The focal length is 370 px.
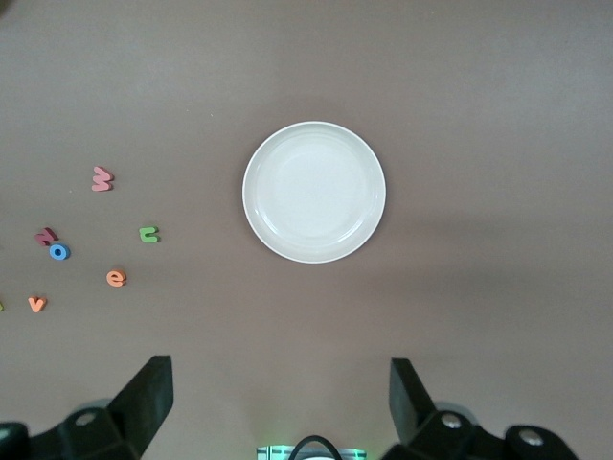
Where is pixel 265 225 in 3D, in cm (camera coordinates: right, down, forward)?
(-6.3, -0.8, 54.1)

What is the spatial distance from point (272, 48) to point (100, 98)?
0.814ft

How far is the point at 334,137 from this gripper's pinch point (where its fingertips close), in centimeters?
39.2

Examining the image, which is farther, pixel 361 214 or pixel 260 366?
pixel 260 366

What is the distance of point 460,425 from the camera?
0.101m

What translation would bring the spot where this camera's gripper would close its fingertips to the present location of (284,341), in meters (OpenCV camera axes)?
(-0.028, 0.120, 0.441)

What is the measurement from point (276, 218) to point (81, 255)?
0.309 m

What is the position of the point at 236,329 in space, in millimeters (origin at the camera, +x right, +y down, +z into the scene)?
(-118, 158, 599)

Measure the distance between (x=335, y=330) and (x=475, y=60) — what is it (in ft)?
1.440

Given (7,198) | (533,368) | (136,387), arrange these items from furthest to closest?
(533,368), (7,198), (136,387)

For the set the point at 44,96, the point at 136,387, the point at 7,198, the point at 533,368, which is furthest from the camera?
the point at 533,368

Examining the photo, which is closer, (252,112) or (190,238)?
(252,112)

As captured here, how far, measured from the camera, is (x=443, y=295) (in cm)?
57.8

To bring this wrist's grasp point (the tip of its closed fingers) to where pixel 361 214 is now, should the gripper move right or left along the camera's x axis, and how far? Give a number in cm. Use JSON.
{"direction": "right", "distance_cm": 8.7}

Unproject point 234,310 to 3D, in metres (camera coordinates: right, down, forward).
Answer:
(-0.119, 0.125, 0.591)

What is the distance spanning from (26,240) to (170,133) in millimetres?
287

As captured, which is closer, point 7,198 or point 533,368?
point 7,198

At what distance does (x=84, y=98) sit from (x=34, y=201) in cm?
17.6

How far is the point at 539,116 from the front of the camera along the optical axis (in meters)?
0.507

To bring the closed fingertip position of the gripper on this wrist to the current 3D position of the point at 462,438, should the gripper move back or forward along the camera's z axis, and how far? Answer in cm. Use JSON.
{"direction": "back", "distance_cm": 6.6}

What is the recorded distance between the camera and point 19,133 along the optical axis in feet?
1.711

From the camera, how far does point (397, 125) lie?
20.19 inches

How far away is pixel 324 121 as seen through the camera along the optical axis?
51.2 cm

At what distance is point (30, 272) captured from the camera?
0.578 m

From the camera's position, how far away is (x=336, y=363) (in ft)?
2.014

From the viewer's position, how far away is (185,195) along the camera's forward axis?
54.3cm

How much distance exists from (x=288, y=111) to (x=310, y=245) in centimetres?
19.3
